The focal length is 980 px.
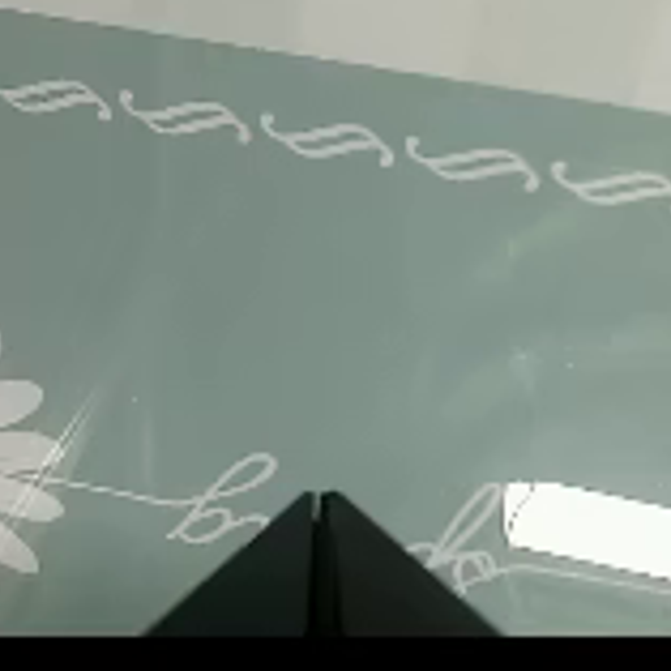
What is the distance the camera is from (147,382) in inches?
11.20

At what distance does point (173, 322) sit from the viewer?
275mm

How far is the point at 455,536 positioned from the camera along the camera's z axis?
29.5cm

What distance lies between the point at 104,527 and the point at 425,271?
0.441 feet

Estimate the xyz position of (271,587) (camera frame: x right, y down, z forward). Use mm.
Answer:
(-10, 38, 146)

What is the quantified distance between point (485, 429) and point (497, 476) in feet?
0.053

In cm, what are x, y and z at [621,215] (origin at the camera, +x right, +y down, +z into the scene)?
(7.1, -3.0, 24.5)

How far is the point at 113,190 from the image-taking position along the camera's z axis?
10.28 inches

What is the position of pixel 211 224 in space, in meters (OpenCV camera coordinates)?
(-0.033, -0.030, 0.262)

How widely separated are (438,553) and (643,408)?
0.076 metres

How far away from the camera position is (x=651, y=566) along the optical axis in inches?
11.47

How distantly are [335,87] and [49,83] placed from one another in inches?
2.95

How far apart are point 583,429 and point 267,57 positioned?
5.18 inches

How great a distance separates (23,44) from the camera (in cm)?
24.8

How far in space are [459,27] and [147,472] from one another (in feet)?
0.518

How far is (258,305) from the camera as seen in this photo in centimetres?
26.9

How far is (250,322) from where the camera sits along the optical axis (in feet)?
0.891

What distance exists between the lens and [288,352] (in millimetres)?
274
